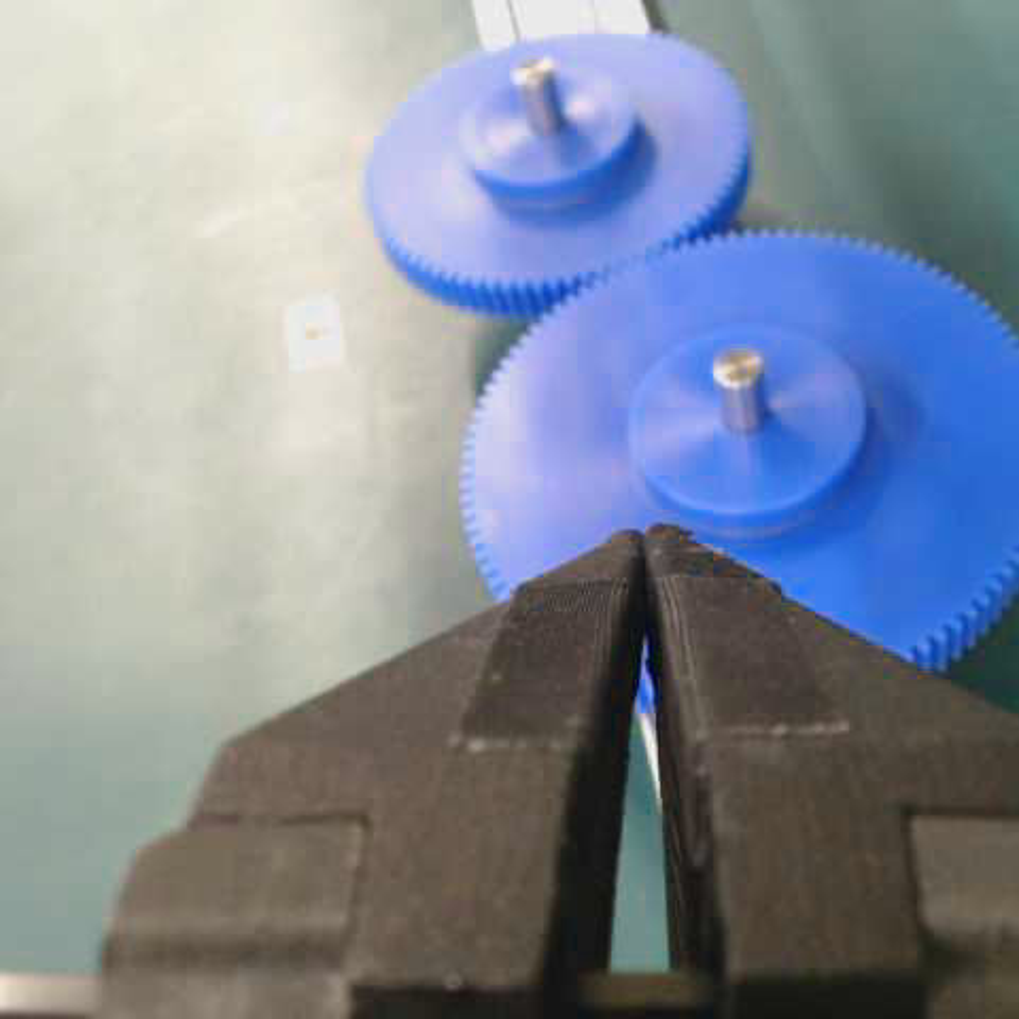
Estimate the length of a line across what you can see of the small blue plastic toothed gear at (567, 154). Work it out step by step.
Physical span ≈ 12.1 cm
Edges: (382, 242), (730, 78)
Span in the image = √((730 − 382)² + (242 − 78)²) = 385 px
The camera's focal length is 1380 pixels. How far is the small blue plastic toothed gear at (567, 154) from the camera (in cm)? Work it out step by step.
Distance from the camera = focal length × physical span ÷ span in the image = 1380 × 12.1 ÷ 385 = 43.4 cm
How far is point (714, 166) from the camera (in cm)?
41.1
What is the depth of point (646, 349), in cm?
37.0
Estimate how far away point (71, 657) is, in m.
0.41
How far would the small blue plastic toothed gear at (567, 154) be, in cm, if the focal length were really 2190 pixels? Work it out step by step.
Distance from the camera = focal length × physical span ÷ span in the image = 2190 × 12.1 ÷ 385 = 68.8 cm
